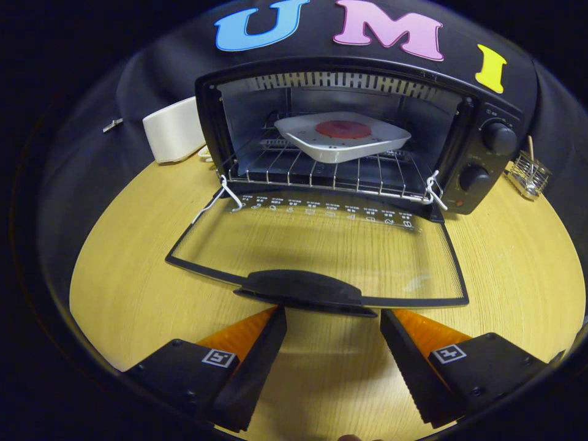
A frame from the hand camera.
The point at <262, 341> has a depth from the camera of 9.3 centimeters.
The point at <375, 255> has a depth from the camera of 18.3 centimeters.
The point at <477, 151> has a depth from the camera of 11.8 centimeters.
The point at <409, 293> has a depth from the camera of 14.8 centimeters.
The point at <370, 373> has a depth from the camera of 10.2 centimeters.
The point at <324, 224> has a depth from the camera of 21.9 centimeters.
